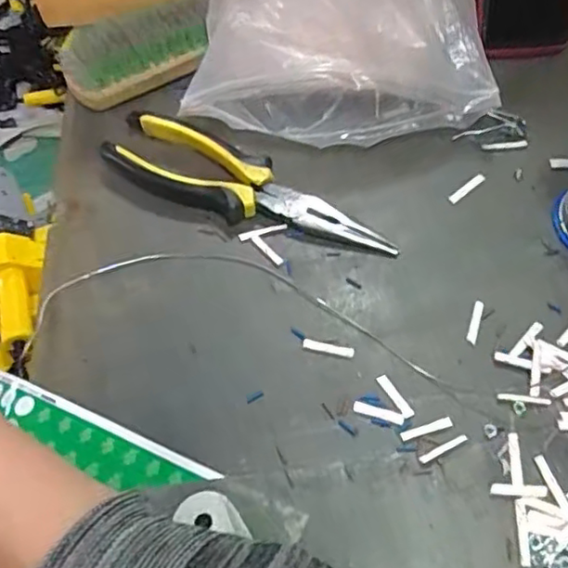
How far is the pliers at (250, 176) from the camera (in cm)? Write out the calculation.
Edges: (111, 142), (369, 250)
Actual size parallel to the image plane ≈ 17.6 cm
Size in the image = √((369 − 111)² + (250 − 142)²) = 280 px
Focal length ≈ 620 px
Depth = focal length × actual size ÷ size in the image = 620 × 17.6 ÷ 280 = 39.0 cm
